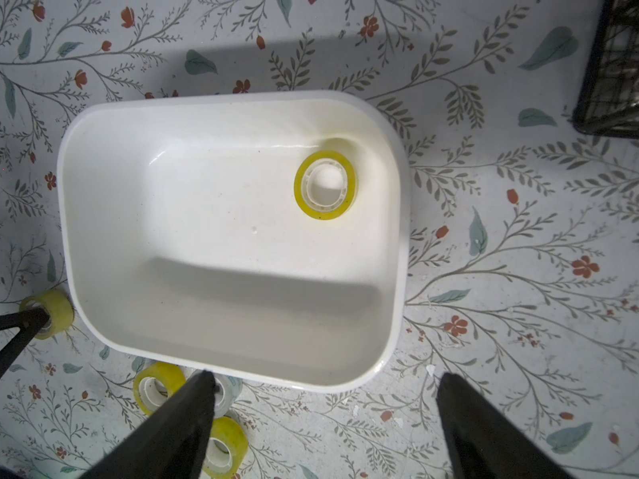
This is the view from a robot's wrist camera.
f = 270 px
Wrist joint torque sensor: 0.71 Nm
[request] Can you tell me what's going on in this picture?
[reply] A white plastic bin with a yellow-rimmed roll of tape inside sits on a floral-patterned surface, with more rolls around it and a gripper's dark fingers at the bottom edge.
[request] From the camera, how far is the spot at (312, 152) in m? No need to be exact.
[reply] 0.21 m.
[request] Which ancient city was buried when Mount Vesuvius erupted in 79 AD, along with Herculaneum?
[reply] Pompeii was buried along with Herculaneum.
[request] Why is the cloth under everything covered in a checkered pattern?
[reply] It isn't checkered; it's floral.
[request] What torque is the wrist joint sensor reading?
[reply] 0.71 Nm
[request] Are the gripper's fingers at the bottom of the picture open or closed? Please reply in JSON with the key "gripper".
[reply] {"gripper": "open"}
